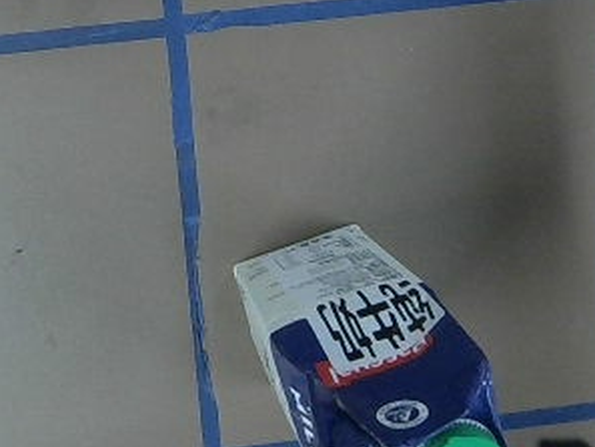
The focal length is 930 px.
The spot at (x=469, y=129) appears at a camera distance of 515 mm.
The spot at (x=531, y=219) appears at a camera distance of 533 mm.
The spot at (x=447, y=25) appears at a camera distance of 499 mm.
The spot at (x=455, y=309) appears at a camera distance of 538 mm.
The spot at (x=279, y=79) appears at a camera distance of 489 mm.
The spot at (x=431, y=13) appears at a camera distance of 496 mm.
